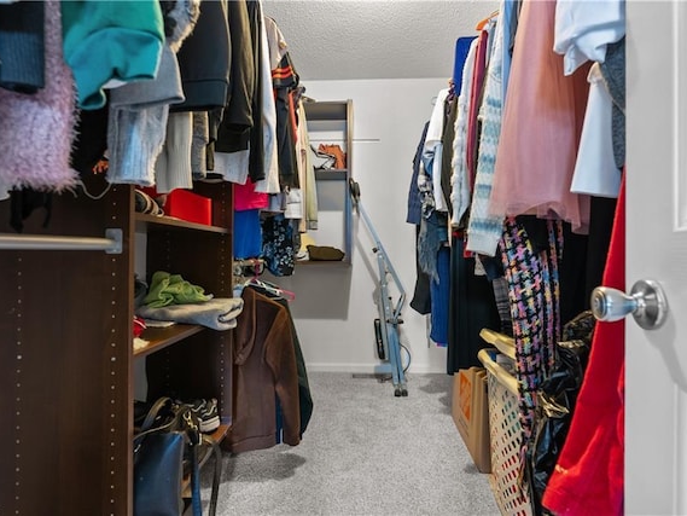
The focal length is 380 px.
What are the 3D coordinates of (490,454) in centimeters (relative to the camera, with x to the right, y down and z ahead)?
(55, 74, 144)

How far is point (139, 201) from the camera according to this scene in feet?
3.35

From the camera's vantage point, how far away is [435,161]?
5.82 feet

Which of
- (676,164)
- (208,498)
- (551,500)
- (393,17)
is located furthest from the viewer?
(393,17)

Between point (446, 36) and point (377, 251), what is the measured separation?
1363 mm

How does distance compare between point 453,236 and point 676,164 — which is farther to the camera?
point 453,236

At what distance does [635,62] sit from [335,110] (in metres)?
2.45

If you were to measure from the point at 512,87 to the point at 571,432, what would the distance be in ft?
2.31

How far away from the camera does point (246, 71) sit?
1.03 metres

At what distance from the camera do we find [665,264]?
1.31 ft

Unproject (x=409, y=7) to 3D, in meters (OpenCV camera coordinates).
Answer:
(0.35, -1.33, 2.05)

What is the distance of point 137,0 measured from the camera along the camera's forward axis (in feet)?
1.59

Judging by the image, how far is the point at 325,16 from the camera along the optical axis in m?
2.11

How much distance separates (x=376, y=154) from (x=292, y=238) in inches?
43.5

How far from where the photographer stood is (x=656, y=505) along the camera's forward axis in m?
0.41

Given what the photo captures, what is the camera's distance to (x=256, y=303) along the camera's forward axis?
60.8 inches

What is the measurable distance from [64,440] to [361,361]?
6.93 feet

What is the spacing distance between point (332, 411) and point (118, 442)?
135cm

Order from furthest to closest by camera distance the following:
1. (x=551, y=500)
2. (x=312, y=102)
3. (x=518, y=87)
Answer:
(x=312, y=102), (x=518, y=87), (x=551, y=500)

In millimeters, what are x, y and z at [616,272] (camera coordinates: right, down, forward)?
(379, 20, 534)

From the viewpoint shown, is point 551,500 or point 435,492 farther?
point 435,492

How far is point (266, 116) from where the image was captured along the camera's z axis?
1.25 meters

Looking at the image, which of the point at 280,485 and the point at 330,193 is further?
the point at 330,193
